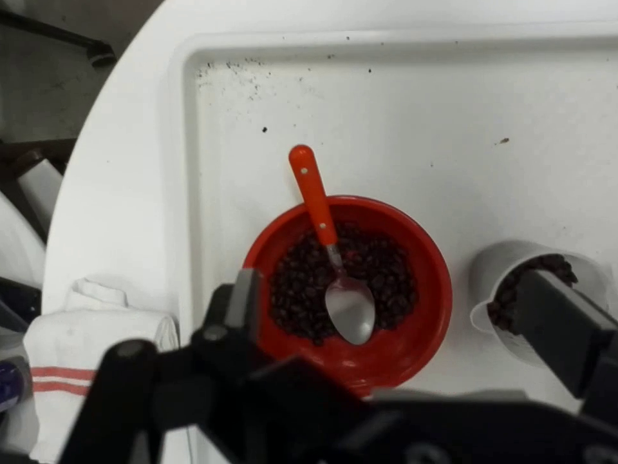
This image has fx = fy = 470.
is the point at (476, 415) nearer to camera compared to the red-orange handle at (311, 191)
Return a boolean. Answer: True
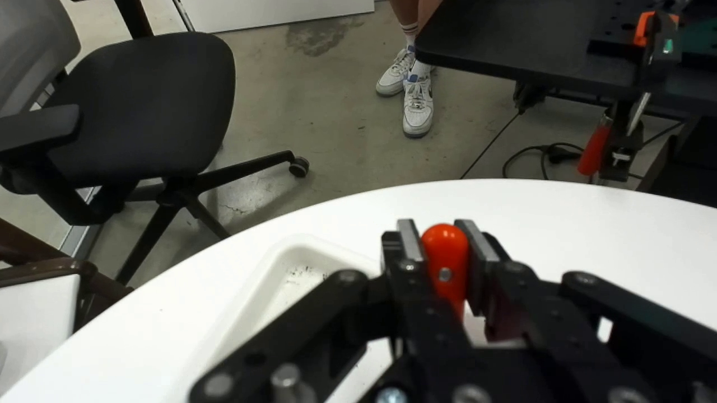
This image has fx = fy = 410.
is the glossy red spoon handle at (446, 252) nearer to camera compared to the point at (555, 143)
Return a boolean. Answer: True
